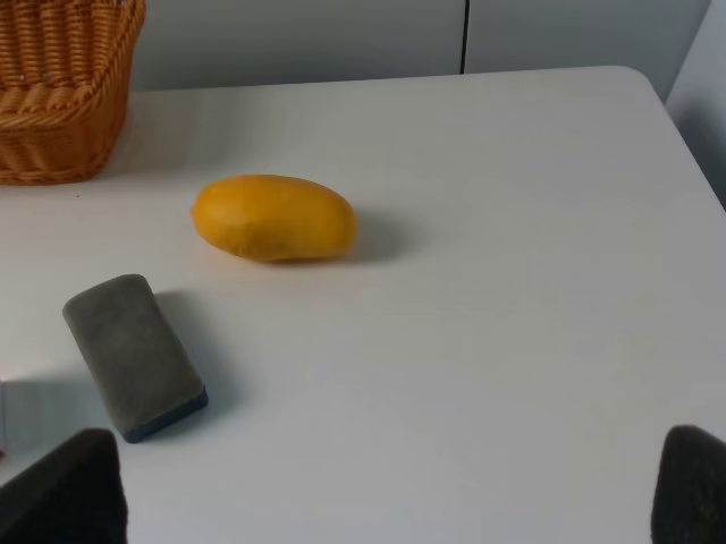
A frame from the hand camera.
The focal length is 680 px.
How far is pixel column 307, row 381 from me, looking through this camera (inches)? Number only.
16.6

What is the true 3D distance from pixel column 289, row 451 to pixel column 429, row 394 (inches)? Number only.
3.5

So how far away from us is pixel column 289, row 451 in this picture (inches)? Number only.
15.4

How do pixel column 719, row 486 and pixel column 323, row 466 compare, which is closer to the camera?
pixel column 719, row 486

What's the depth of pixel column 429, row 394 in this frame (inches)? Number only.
16.2

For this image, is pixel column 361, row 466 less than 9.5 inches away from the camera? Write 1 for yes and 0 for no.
0

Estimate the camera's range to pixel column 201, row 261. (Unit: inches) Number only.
19.3

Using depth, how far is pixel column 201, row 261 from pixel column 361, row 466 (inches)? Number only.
7.7

